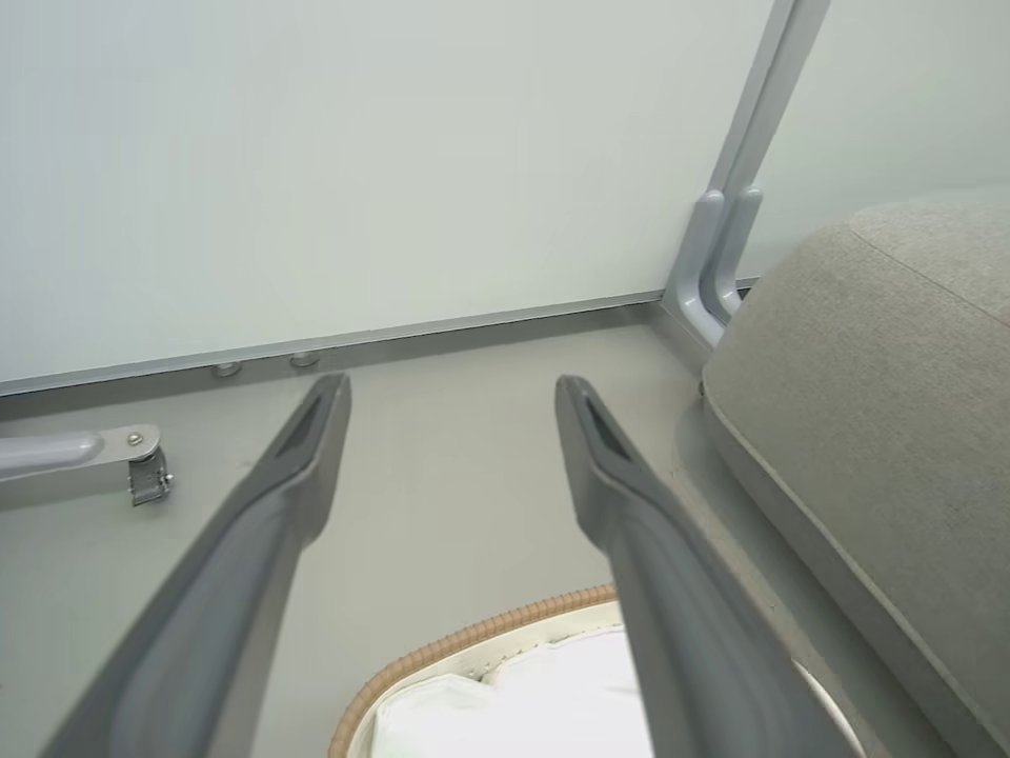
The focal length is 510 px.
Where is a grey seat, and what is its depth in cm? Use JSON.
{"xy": [907, 372], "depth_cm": 37.8}
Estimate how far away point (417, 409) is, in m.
0.739
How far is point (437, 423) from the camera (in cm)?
71.9
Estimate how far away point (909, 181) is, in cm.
79.4
